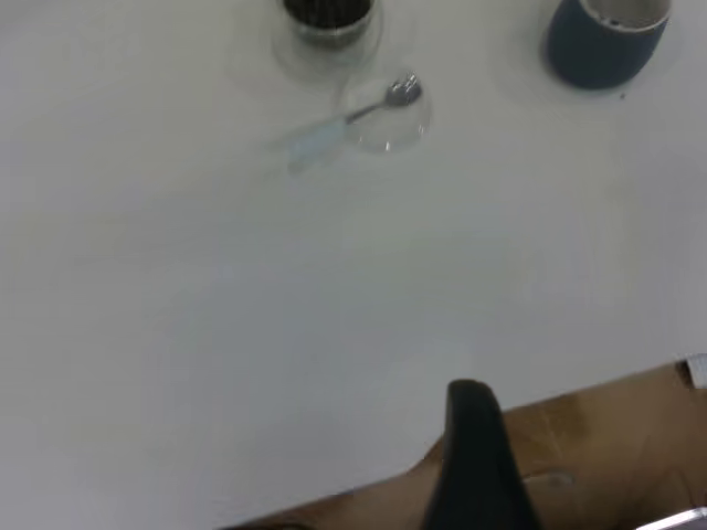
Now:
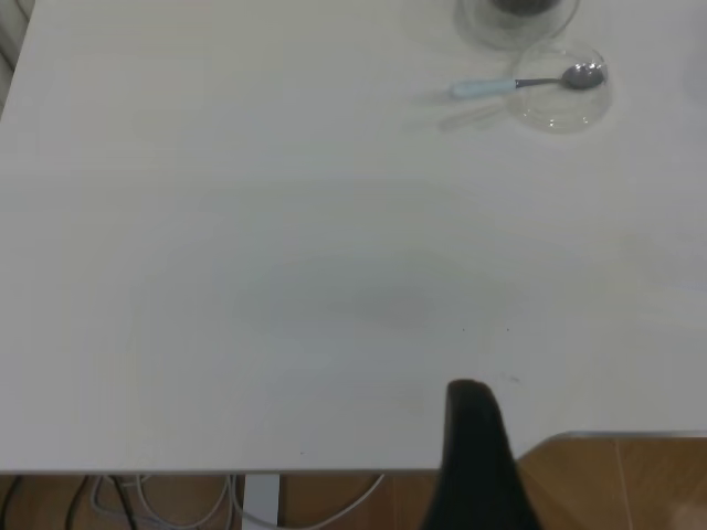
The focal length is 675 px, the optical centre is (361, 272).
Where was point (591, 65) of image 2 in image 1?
[407, 83]
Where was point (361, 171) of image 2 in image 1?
[226, 234]
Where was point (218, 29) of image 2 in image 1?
[45, 119]
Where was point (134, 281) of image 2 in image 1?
[42, 399]
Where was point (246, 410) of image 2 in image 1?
[183, 488]
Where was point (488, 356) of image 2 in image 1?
[379, 378]
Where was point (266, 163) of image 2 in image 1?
[135, 249]
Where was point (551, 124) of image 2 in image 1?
[387, 148]
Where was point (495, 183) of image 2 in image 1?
[349, 216]
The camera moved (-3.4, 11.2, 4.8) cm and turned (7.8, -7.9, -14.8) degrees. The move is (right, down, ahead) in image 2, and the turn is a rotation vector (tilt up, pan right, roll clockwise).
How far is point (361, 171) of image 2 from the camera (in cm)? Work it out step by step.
Match in image 1: (226, 234)
Lens distortion: small
With the camera's turn undone = (226, 234) rotated by (-7.8, 7.9, 14.8) degrees = (322, 304)
Shift in y = 304 - 171 = 133 px
Pixels from centre = 304 - 272 = 32 px
Depth = (focal length × move down - pixels from centre × move ahead) / shift = (675 × 11.2 - 32 × 4.8) / 133 = (7560 - 153.6) / 133 = 7406.4 / 133 = 55.7 cm
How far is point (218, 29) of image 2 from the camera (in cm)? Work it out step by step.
Match in image 1: (45, 119)
Lens distortion: small
With the camera's turn undone = (45, 119) rotated by (-7.8, 7.9, 14.8) degrees = (192, 159)
Shift in y = 159 - 29 = 130 px
Pixels from centre = 159 - 272 = -113 px
Depth = (focal length × move down - pixels from centre × move ahead) / shift = (675 × 11.2 - (-113) × 4.8) / 130 = (7560 - (-542.4)) / 130 = 8102.4 / 130 = 62.3 cm
